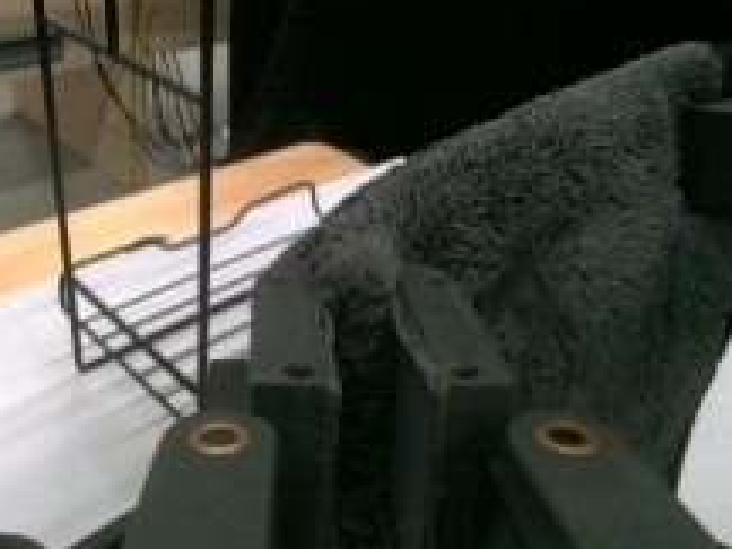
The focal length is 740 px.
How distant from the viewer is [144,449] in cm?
34.9

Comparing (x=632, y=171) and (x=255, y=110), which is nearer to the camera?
(x=632, y=171)

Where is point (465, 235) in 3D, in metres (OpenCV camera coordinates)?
(0.016, -0.006, 0.126)

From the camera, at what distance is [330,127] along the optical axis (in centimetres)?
167.6

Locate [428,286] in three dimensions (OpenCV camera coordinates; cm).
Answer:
(0.8, 0.2, 9.9)

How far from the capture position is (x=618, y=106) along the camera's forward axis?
0.163m

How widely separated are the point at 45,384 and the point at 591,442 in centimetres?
35.7

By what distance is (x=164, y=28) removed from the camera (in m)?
1.627

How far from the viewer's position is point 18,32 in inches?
54.46

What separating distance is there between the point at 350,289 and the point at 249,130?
1.604 meters

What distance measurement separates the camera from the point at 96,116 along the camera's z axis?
5.667 ft

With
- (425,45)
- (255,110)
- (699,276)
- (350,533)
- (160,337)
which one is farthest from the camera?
(255,110)

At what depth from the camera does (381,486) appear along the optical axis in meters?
0.095

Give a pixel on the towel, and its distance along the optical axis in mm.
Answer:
[554, 266], 150 mm

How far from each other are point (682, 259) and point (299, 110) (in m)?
1.497

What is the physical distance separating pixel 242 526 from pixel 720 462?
0.419m

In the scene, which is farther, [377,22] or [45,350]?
[377,22]

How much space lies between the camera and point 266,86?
156.4 centimetres
